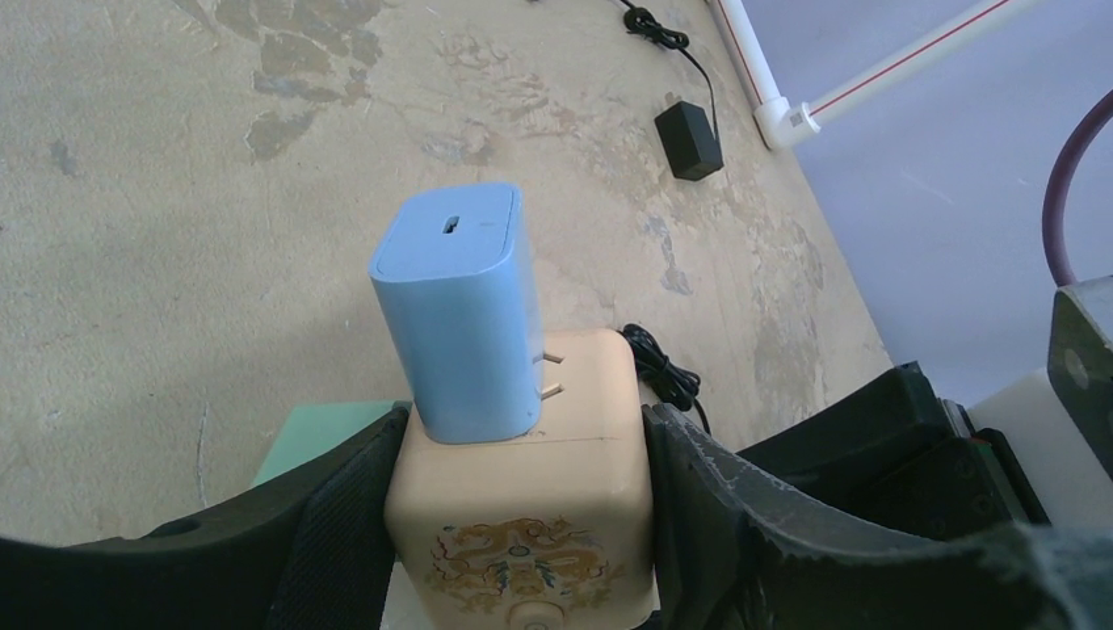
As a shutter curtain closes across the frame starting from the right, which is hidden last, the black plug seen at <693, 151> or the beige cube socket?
the beige cube socket

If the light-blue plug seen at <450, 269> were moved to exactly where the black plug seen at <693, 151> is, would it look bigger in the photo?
no

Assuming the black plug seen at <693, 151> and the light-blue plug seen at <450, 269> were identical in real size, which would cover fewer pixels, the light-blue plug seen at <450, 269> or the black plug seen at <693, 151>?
the black plug

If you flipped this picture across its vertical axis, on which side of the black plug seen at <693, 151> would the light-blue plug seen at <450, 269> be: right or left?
right

